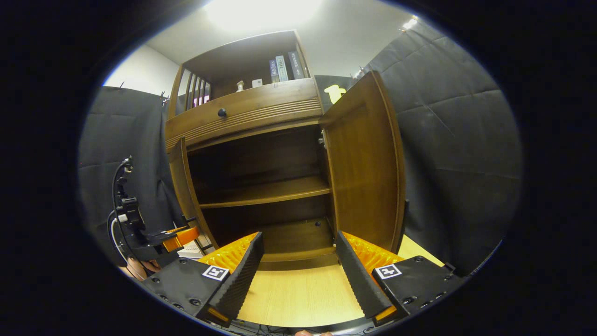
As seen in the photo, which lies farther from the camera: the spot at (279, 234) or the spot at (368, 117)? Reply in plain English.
The spot at (279, 234) lies farther out.
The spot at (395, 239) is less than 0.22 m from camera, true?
yep
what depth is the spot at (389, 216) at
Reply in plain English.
The spot at (389, 216) sits about 0.148 m away.
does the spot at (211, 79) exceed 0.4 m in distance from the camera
yep
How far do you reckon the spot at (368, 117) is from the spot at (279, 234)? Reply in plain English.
About 0.759 m.
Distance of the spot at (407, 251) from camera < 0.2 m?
nope
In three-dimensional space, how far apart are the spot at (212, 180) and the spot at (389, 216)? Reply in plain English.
Somewhere around 0.817 m.
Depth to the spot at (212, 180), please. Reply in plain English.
Estimated at 0.720 m.
